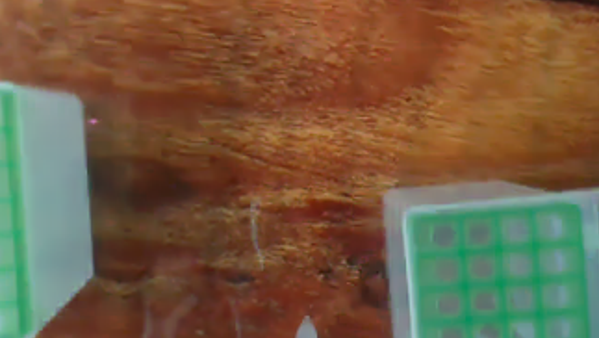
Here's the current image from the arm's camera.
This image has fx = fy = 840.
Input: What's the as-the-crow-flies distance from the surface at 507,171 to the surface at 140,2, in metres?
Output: 0.227
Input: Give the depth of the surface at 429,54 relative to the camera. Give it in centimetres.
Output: 46.6
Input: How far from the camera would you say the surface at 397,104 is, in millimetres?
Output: 468
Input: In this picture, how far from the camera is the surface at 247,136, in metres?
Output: 0.472
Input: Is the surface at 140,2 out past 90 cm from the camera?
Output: Nope.
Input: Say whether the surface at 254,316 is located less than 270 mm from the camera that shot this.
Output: Nope.
